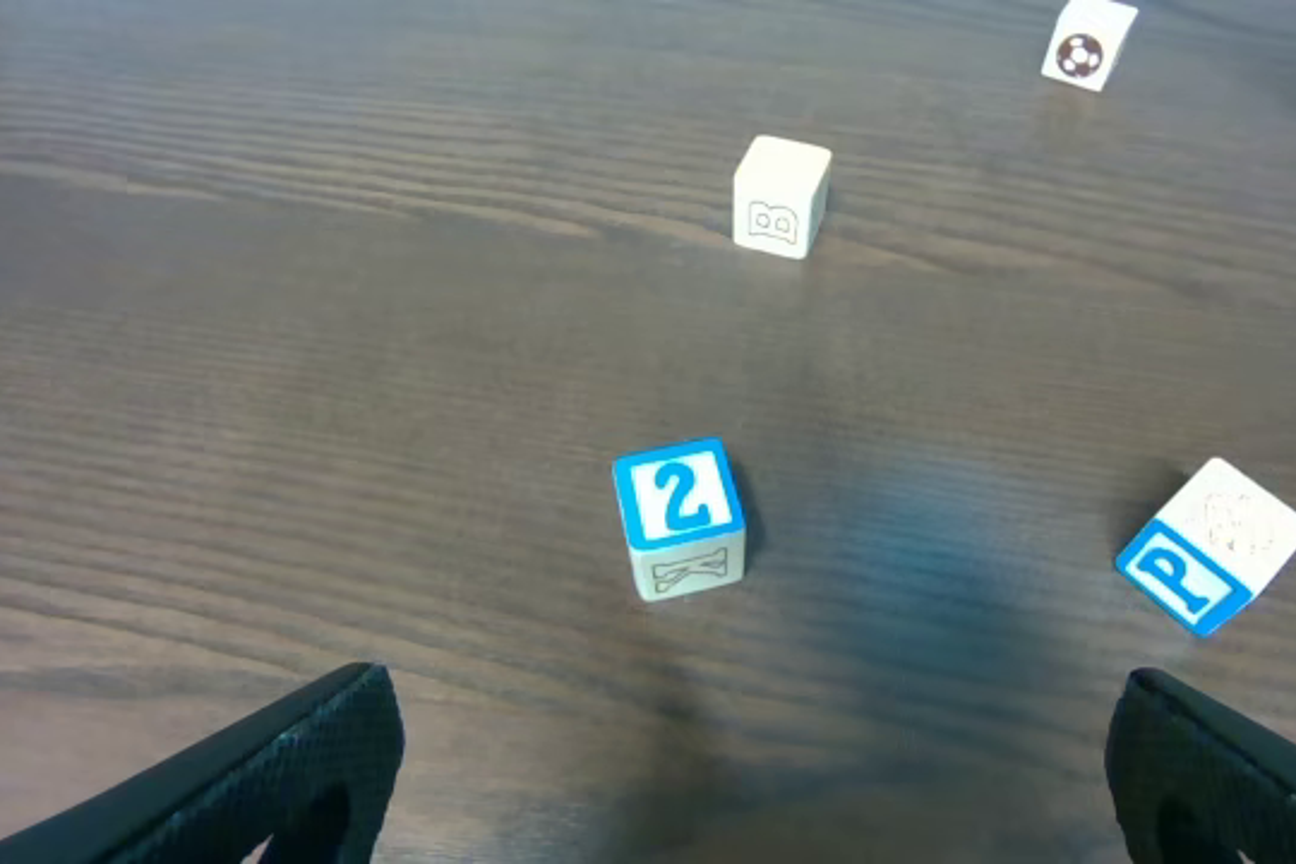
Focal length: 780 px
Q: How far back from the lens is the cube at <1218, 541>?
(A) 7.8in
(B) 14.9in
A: (A)
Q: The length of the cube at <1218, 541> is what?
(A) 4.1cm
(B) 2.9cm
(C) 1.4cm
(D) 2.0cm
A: (A)
